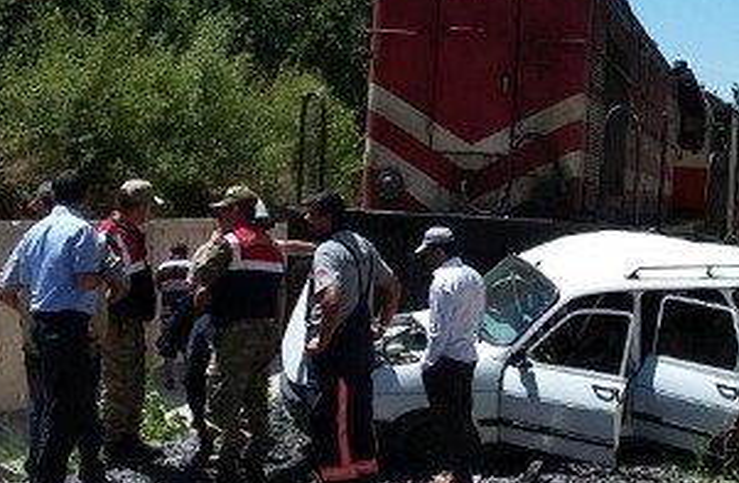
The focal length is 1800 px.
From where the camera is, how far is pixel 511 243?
14.9 metres

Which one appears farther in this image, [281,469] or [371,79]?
[371,79]

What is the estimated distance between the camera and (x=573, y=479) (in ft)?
40.3

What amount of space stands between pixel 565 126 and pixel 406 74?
149 cm

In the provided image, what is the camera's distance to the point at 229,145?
30324mm

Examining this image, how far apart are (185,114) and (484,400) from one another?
16929 millimetres

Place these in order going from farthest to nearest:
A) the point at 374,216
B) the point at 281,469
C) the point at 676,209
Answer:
the point at 676,209, the point at 374,216, the point at 281,469

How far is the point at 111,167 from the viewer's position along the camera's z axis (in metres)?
26.5

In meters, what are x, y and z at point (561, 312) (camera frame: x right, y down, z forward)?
(1.35, 0.50, 12.76)

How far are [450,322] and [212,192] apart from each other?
58.7 ft

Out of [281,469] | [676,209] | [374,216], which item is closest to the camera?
[281,469]

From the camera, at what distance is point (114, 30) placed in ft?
93.7

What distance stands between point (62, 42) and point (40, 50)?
0.35 metres

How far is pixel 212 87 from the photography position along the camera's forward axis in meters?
30.3

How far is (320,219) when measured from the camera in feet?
36.1

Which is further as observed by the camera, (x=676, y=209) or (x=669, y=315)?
(x=676, y=209)

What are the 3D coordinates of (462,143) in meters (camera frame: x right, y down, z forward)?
(0.81, -0.85, 15.66)

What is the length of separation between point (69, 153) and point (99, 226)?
14.3m

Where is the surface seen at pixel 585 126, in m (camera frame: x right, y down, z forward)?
(1.87, -1.00, 15.58)

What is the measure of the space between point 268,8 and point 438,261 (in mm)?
32471

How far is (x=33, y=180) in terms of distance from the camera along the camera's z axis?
979 inches

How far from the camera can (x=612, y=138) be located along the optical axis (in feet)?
57.3

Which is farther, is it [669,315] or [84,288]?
[669,315]
